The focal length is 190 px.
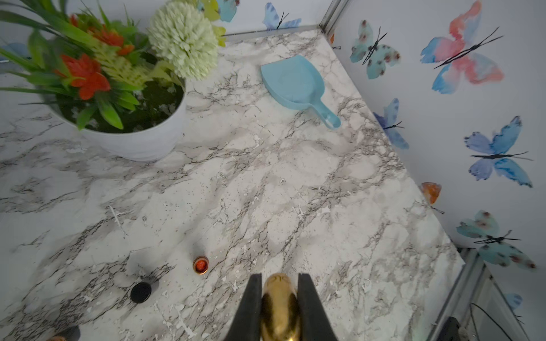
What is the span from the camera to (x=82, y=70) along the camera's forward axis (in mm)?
144

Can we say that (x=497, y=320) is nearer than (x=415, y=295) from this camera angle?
No

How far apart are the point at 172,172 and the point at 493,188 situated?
68.2 centimetres

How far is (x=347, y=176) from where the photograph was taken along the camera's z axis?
42.6 centimetres

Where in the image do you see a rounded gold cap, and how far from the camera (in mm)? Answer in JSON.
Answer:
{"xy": [279, 301], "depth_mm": 73}

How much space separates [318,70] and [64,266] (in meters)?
0.569

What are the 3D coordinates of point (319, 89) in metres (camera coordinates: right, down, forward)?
(0.100, -0.182, 0.438)

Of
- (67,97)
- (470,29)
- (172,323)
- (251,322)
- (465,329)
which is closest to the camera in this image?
(251,322)

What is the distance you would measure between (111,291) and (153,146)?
0.173m

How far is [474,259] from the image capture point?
50.7cm

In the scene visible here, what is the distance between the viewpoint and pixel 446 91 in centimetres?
44.3

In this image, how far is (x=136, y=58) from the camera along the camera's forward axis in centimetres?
16.9

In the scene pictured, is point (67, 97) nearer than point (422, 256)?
Yes

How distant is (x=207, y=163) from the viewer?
0.319 m

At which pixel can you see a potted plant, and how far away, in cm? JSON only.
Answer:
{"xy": [138, 138], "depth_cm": 19.7}

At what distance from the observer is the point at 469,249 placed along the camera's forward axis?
1.719ft

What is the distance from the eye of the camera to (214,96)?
0.360 meters

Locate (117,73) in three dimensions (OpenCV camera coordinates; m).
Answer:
(-0.132, -0.078, 0.159)

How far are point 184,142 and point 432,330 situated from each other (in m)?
0.594
